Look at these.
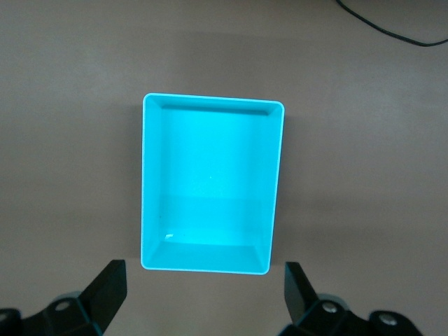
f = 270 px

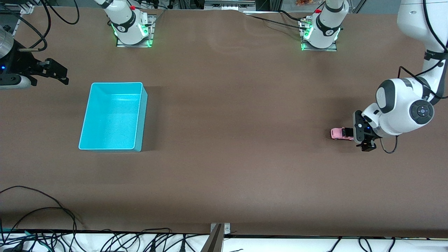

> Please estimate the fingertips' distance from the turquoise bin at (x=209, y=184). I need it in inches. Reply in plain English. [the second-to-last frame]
The straight-line distance between the gripper tips and the turquoise bin at (x=209, y=184) is 15.7 inches.
